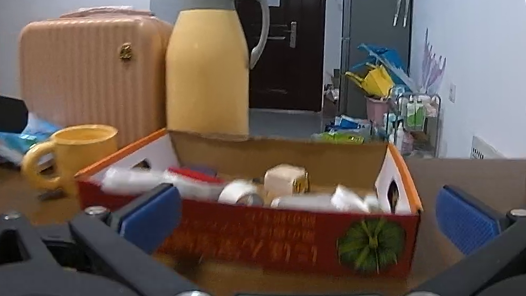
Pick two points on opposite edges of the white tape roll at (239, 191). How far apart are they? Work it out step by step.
True span ~ 3.8 cm
Edge pixels: (221, 191), (258, 193)
Apparent span = sqrt((258 - 221)**2 + (193 - 191)**2) = 37 px
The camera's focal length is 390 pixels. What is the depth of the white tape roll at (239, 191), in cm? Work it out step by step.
Distance from the camera = focal length * true span / apparent span = 390 * 3.8 / 37 = 40.1 cm
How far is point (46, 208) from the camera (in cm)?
39.5
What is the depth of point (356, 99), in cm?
314.3
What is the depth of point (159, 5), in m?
2.887
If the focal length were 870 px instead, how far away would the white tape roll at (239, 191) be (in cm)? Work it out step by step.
Distance from the camera = focal length * true span / apparent span = 870 * 3.8 / 37 = 89.4 cm
